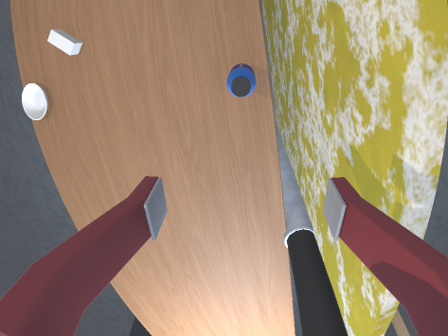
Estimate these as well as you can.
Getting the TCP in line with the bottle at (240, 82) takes 0.7cm left and 0.5cm up.
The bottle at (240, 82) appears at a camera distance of 39.0cm.
